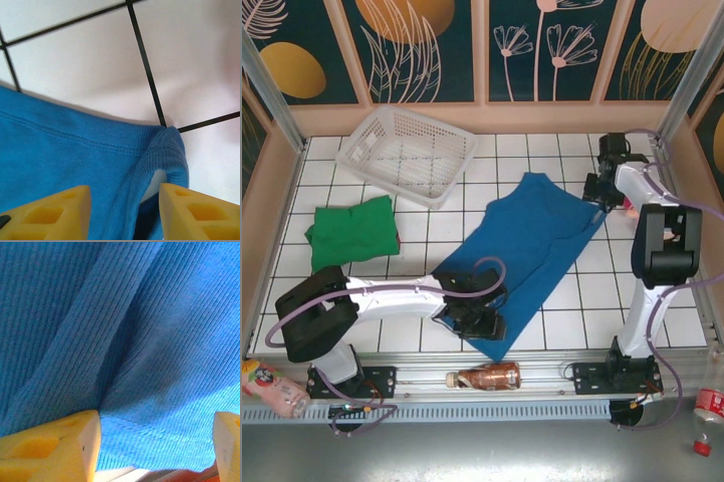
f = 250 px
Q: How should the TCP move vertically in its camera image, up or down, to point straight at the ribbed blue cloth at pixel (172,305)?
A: up
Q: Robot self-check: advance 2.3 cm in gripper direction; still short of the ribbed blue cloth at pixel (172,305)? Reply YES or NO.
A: NO.
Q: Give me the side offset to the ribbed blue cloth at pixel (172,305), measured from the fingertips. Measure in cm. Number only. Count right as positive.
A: +0.6
